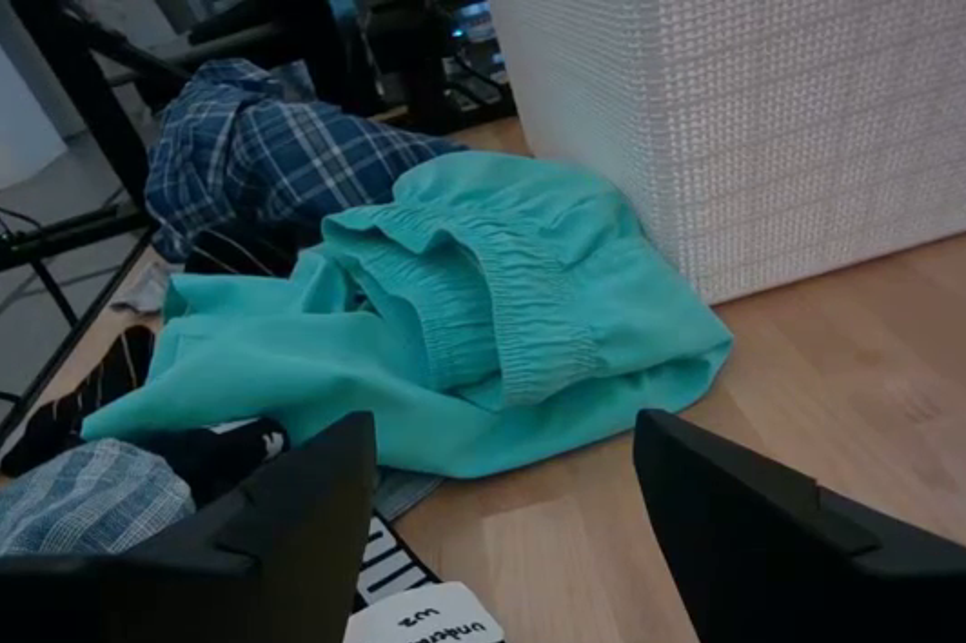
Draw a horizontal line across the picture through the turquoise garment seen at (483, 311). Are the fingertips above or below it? In the picture, the fingertips are below the turquoise garment seen at (483, 311).
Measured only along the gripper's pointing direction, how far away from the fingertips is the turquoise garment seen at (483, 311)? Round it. Depth-wise, along the approach, the turquoise garment seen at (483, 311) lies in front of the fingers by 17 centimetres.
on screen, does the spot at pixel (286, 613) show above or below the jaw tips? In the camera image, the spot at pixel (286, 613) is below the jaw tips.
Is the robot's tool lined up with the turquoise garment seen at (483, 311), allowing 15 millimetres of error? No.
